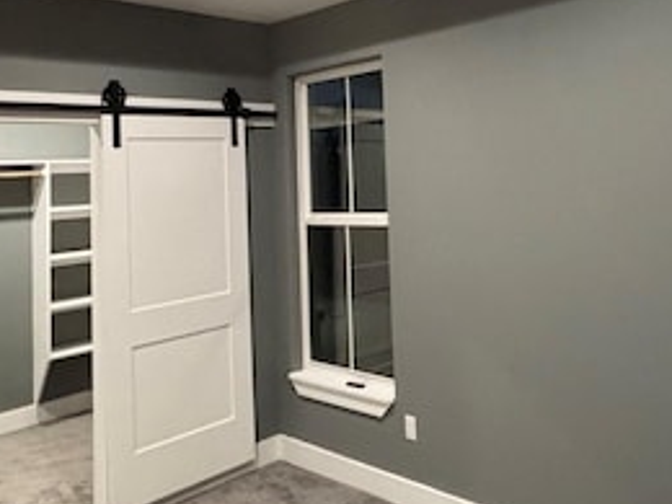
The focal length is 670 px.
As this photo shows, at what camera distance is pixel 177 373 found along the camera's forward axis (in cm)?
391

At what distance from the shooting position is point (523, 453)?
2923 millimetres

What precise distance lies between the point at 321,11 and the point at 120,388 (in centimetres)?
220

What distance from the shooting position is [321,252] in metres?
4.14

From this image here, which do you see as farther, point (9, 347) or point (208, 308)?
point (9, 347)

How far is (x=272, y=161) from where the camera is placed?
4.22 meters

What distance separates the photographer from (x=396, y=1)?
3.24m

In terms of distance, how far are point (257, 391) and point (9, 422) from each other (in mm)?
2066

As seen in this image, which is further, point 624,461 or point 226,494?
point 226,494

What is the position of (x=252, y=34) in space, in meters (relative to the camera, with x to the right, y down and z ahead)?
(-0.49, -1.35, 4.09)

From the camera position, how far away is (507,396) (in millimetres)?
2960

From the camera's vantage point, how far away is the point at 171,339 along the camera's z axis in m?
3.87

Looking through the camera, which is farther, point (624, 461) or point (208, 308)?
point (208, 308)

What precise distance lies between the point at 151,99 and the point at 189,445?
71.9 inches

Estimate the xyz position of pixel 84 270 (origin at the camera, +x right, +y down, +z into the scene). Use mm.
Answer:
(-1793, 53, 5600)

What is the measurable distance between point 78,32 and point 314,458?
8.51 ft

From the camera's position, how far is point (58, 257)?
17.7 feet

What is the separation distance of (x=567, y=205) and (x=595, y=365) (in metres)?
0.63

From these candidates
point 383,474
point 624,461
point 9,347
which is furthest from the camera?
point 9,347

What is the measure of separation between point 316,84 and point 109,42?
44.1 inches

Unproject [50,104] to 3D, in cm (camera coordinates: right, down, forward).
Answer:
(-131, -74, 345)

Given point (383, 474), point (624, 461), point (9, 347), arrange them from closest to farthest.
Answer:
point (624, 461) < point (383, 474) < point (9, 347)

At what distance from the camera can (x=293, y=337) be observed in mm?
4287
